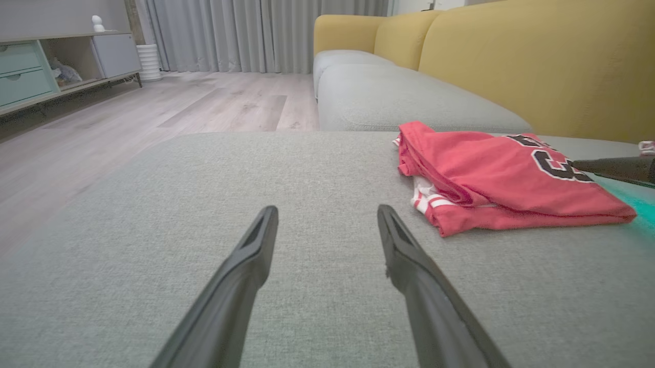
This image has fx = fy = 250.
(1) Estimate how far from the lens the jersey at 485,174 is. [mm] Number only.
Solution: 250
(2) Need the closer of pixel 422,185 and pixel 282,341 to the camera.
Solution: pixel 282,341
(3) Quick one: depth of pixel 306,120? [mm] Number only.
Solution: 1703
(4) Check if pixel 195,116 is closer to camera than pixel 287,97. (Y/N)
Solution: Y
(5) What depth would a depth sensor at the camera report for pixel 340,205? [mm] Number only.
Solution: 247
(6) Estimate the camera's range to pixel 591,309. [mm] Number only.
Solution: 167
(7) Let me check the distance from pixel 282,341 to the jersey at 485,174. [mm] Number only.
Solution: 240
